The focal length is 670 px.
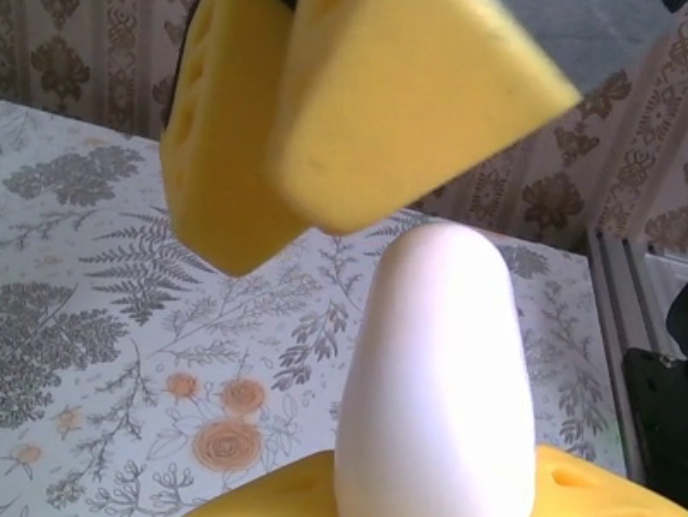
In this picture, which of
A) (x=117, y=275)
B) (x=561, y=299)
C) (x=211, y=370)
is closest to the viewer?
(x=211, y=370)

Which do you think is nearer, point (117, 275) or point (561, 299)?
point (117, 275)

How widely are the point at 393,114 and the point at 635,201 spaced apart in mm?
684

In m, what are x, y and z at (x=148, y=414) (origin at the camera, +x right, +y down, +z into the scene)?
(-0.116, 0.093, 0.416)

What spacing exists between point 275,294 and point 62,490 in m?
0.212

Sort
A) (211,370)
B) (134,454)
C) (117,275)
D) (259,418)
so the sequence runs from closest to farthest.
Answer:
1. (134,454)
2. (259,418)
3. (211,370)
4. (117,275)

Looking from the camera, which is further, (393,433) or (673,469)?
(673,469)

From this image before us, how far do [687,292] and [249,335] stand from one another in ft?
0.978

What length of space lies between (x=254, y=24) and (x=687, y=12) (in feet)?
1.960

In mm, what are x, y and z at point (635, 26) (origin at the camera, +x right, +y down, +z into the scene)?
(44, -35, 95)

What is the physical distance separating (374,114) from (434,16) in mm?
14

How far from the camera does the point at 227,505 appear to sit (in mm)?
75

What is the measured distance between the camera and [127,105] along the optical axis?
0.776m

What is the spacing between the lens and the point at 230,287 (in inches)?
20.88

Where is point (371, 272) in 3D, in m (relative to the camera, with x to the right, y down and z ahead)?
(0.025, 0.012, 0.581)

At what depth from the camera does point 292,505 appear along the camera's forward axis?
0.074 metres

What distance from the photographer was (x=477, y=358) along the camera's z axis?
0.239ft

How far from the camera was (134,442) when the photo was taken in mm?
399

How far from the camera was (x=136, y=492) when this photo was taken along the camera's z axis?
371 millimetres

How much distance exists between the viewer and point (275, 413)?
43.3 cm

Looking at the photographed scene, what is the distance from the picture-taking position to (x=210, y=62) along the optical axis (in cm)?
13.1

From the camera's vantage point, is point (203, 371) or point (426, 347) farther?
point (203, 371)

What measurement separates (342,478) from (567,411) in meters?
0.447
